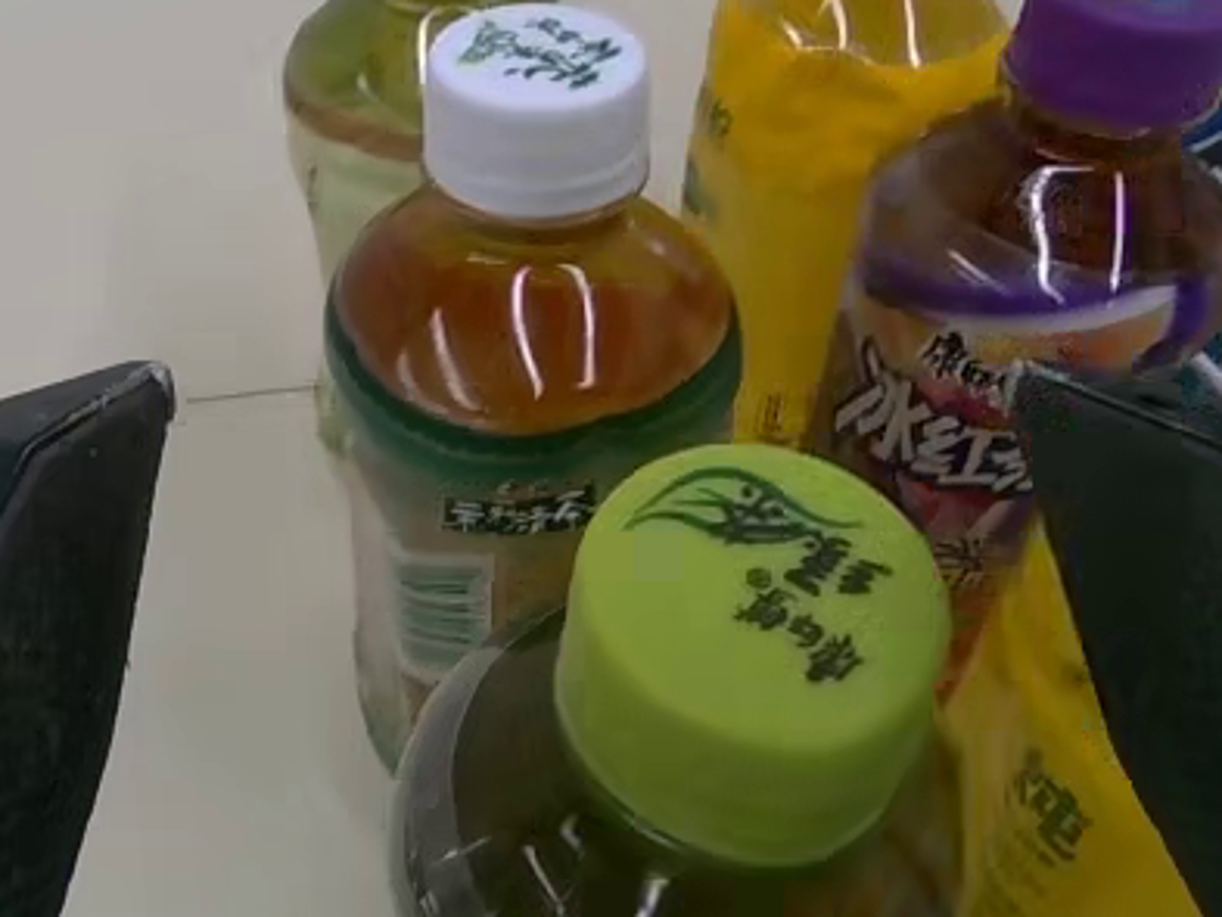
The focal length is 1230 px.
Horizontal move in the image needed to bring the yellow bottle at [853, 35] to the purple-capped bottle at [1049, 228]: right.
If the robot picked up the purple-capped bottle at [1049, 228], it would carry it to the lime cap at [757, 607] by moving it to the left in the frame.
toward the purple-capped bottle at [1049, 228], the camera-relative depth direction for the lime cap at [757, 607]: farther
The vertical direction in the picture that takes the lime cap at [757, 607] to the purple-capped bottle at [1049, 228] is up.
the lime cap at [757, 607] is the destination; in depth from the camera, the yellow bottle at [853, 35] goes closer
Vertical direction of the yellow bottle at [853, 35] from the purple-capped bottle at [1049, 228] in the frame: up
